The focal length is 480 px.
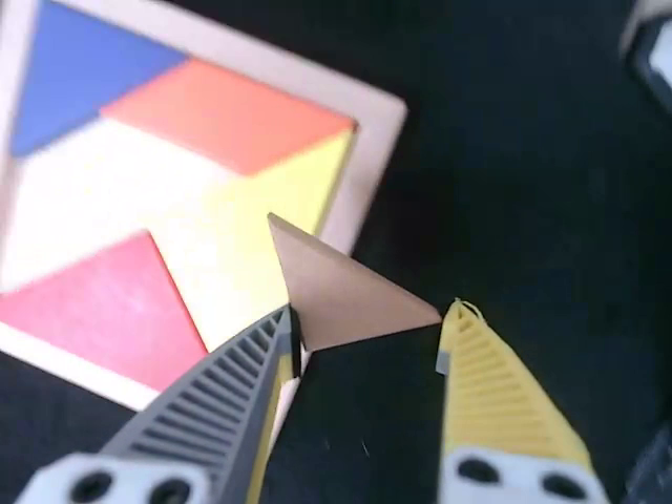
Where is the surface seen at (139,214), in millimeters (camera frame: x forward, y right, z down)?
(156, -60, -10)

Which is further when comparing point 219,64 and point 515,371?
point 219,64

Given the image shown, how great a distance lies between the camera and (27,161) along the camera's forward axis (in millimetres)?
160

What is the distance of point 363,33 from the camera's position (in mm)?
138

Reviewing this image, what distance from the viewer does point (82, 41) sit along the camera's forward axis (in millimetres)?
146

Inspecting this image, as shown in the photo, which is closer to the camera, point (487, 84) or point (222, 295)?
point (487, 84)

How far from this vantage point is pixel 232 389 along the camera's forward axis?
9.4cm

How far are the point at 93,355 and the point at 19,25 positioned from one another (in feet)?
0.357

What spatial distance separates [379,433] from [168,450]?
3.81 inches

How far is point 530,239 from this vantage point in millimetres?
142

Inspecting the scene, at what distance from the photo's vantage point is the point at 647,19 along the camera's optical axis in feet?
0.420

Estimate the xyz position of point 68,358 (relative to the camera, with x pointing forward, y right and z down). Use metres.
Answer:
(0.167, -0.089, 0.039)

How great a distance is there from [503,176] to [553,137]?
0.017m

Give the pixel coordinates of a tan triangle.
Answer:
(347, 289)

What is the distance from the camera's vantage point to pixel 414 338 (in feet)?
0.499

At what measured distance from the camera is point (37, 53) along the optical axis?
0.149 metres

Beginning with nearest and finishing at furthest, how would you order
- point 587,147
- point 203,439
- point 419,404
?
point 203,439
point 587,147
point 419,404

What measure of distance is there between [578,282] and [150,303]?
134mm
